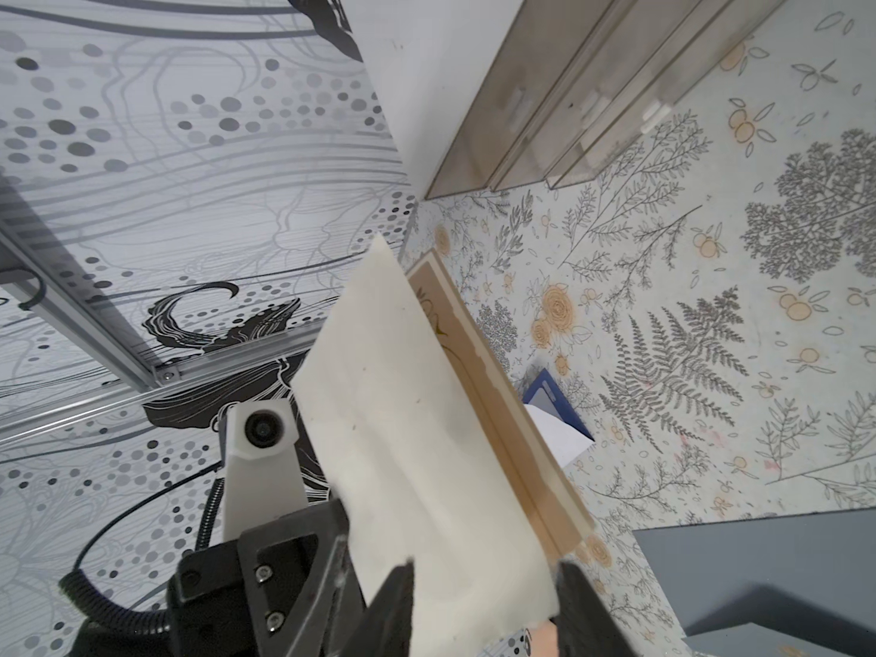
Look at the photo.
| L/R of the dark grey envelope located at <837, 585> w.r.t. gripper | right |
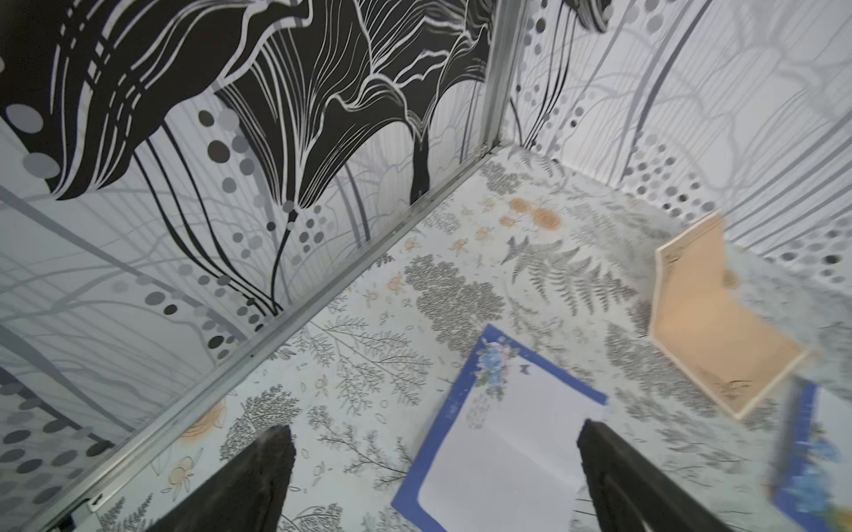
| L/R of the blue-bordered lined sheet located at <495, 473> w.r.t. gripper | right |
